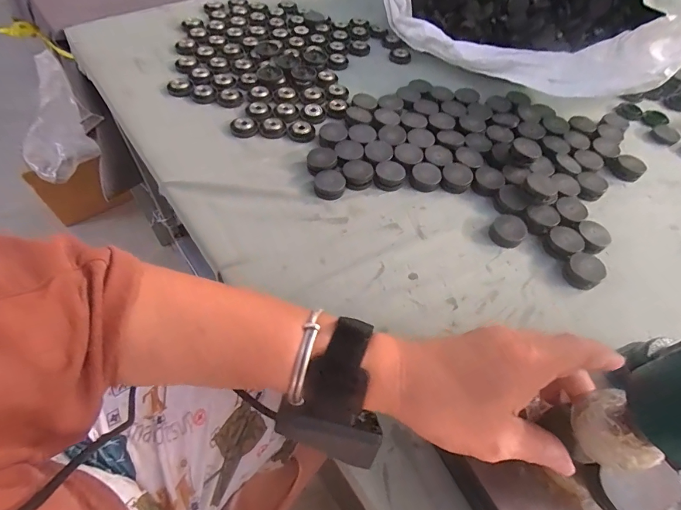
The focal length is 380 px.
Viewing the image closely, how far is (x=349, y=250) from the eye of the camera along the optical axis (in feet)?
1.20

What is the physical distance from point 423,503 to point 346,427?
0.08 m

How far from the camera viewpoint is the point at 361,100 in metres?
0.49

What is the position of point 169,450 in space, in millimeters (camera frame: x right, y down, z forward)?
(-160, 183, 353)

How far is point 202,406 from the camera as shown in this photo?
0.37 meters

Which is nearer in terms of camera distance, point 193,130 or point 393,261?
point 393,261

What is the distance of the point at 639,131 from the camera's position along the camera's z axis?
0.51m

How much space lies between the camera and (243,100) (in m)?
0.48

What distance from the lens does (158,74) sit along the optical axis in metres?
0.51

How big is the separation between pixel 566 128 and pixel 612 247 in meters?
0.18

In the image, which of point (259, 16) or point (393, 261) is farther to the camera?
point (259, 16)

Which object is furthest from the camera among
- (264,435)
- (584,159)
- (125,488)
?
(584,159)

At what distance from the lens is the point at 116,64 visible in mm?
498

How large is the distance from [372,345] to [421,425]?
0.168ft

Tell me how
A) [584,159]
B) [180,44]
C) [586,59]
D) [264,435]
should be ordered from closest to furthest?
[264,435] < [584,159] < [586,59] < [180,44]

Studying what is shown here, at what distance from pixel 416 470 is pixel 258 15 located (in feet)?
2.17

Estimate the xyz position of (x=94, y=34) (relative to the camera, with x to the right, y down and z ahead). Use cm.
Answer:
(-34.9, -31.3, 53.5)

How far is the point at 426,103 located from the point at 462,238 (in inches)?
8.33

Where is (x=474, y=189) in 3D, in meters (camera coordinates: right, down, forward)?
(0.148, -0.072, 0.416)

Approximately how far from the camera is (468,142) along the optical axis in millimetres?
453

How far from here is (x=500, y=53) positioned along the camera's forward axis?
0.52m

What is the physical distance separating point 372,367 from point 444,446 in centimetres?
5.9

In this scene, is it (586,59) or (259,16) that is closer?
(586,59)
